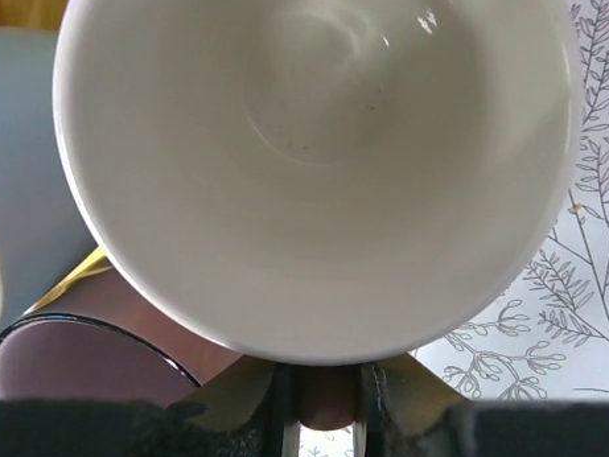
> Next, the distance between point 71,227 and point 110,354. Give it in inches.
1.5 inches
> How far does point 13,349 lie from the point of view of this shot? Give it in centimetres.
16.2 centimetres
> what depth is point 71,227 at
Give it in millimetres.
148 millimetres
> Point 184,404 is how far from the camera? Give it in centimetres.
7.3 centimetres
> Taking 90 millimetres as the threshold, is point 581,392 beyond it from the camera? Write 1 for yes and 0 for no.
1
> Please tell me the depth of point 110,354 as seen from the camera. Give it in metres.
0.153 metres
